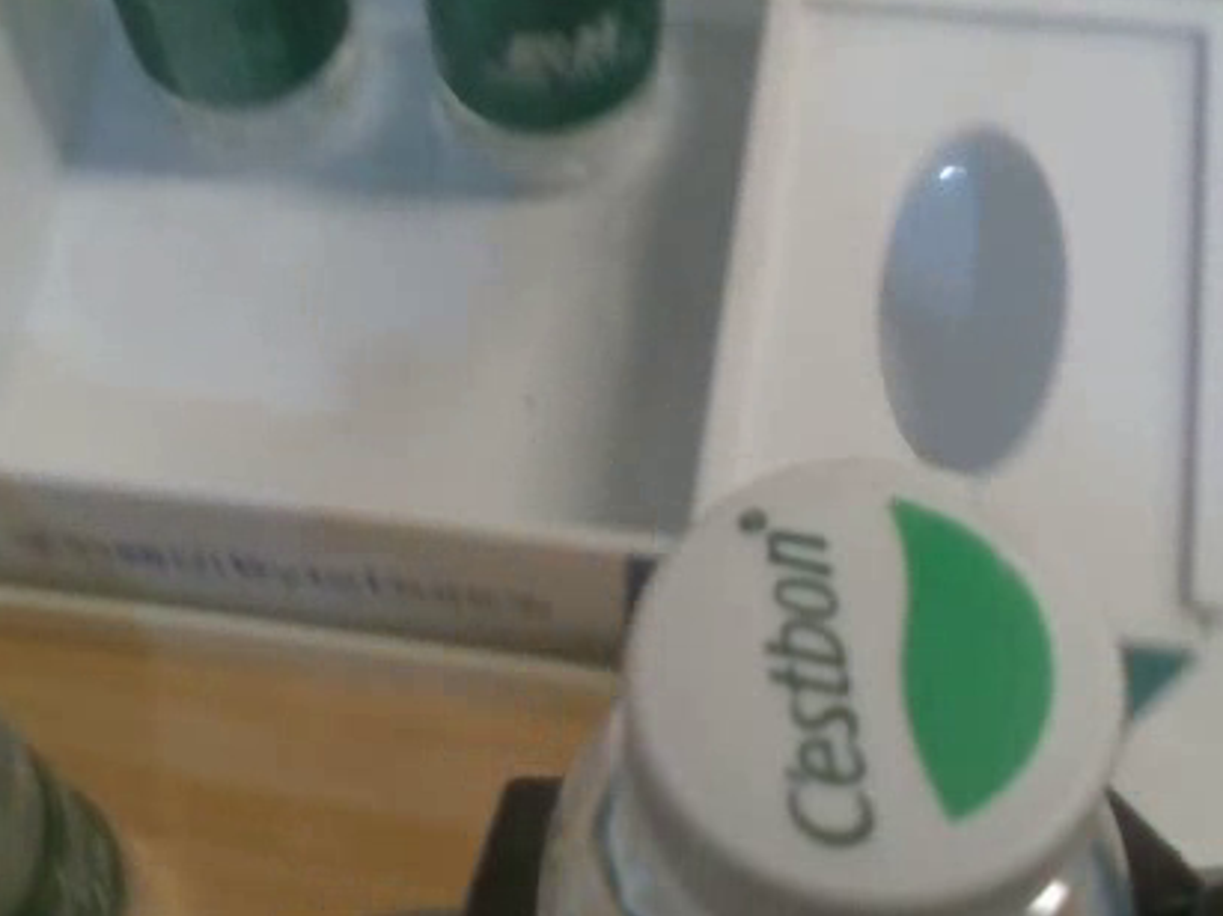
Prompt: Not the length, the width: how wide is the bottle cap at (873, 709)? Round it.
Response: Probably around 4cm.

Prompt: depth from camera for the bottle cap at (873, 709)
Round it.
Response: About 13cm from the camera.

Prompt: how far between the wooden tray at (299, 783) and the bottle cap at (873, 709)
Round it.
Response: Around 32cm, point to point.

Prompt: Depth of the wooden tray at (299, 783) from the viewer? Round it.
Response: The camera is 43cm from the wooden tray at (299, 783).

